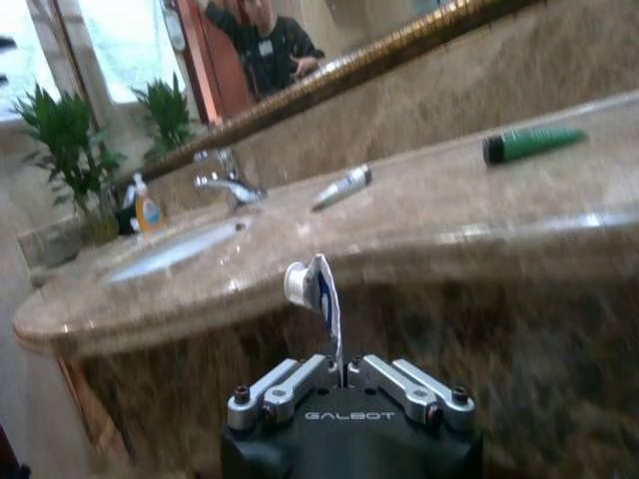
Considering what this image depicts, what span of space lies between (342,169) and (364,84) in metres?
0.151

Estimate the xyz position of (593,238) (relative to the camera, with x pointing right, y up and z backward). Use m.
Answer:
(0.184, 0.004, -0.219)

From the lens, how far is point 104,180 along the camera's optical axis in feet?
4.205

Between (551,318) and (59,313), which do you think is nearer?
(551,318)

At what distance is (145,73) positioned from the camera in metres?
1.676

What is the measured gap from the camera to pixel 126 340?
0.408m

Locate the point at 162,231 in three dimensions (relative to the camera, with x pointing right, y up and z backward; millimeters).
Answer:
(-513, 37, -1045)

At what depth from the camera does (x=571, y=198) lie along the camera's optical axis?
0.252 meters

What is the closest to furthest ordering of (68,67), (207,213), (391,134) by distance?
(391,134)
(207,213)
(68,67)

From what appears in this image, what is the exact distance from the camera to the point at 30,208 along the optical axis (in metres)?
1.323

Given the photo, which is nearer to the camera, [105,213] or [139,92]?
[105,213]

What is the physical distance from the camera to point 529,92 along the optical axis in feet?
1.705

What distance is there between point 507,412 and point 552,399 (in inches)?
1.67

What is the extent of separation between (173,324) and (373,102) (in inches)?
20.00

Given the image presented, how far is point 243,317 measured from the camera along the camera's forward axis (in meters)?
0.364

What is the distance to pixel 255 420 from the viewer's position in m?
0.127

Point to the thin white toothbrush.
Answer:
(322,295)

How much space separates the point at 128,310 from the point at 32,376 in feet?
4.388
